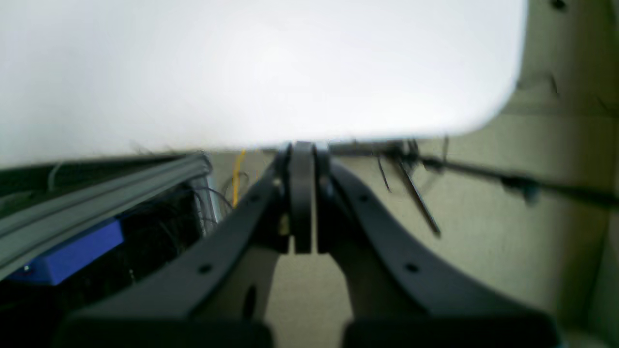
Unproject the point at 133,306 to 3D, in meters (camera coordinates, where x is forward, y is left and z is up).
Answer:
(0.048, 0.032, -0.024)

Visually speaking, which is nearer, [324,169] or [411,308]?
[411,308]

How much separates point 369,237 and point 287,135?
0.16 metres

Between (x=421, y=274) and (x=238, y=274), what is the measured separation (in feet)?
0.14

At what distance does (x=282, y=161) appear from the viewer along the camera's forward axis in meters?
0.10

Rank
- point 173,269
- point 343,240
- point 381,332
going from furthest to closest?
1. point 343,240
2. point 173,269
3. point 381,332

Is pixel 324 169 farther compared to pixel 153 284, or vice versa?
pixel 324 169

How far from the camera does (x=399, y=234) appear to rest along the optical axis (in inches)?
2.72

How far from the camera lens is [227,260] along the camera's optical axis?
0.06m

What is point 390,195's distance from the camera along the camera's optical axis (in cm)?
124.4

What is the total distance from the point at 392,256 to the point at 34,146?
26.9 cm

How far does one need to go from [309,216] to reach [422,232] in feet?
4.43

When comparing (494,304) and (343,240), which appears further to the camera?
(343,240)

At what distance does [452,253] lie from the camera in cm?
132.0

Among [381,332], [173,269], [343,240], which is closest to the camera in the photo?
[381,332]

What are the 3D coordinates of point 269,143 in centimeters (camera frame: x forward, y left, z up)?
(21.3, 3.2, 2.5)

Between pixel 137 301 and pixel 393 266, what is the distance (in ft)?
0.17

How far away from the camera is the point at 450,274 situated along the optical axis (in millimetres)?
57

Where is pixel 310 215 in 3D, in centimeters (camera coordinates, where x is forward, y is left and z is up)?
(9.3, 0.0, -1.5)

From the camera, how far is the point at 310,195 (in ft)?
0.30

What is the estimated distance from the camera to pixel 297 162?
9.6cm

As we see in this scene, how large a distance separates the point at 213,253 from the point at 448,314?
0.05 m

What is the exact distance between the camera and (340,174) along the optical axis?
95 mm
